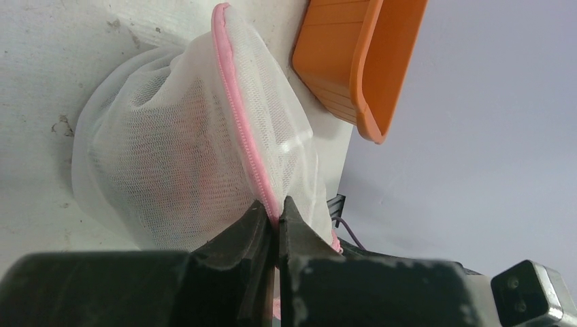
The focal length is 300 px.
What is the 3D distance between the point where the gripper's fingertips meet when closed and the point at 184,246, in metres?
0.056

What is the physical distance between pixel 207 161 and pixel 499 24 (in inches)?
29.42

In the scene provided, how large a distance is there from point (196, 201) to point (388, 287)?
132 mm

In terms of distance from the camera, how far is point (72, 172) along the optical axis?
18.8cm

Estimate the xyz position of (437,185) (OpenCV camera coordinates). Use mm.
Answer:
(360, 44, 698)

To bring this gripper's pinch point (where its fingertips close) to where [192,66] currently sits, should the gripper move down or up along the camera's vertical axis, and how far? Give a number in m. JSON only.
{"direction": "up", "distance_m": 0.067}

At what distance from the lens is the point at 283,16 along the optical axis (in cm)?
34.8

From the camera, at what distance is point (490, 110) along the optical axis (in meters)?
0.636

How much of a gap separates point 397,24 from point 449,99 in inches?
9.00

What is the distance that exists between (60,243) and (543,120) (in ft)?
2.620

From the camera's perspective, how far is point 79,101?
0.599 feet

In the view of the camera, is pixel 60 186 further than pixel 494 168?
No

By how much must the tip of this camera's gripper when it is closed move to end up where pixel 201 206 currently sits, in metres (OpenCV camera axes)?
(-0.038, 0.003, 0.000)

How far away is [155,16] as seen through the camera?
0.211m

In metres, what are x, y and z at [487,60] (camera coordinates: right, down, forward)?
(0.437, -0.231, 0.634)

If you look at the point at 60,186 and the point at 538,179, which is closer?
the point at 60,186

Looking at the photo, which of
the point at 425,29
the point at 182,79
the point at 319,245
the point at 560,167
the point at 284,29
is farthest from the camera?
the point at 425,29

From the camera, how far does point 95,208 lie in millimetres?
202

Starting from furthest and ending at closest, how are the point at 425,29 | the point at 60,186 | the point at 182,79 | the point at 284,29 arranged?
1. the point at 425,29
2. the point at 284,29
3. the point at 60,186
4. the point at 182,79

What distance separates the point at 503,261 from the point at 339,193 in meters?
0.401

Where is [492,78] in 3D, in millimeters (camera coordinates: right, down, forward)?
(447, -193, 631)

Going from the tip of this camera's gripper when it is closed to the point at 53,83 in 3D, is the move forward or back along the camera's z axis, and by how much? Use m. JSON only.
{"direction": "forward", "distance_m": 0.019}

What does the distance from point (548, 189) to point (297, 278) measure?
0.780m

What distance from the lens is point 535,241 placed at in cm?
61.4

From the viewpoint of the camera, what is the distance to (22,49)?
153 mm

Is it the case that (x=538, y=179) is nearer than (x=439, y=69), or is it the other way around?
(x=538, y=179)

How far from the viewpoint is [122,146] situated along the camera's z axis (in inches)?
5.96
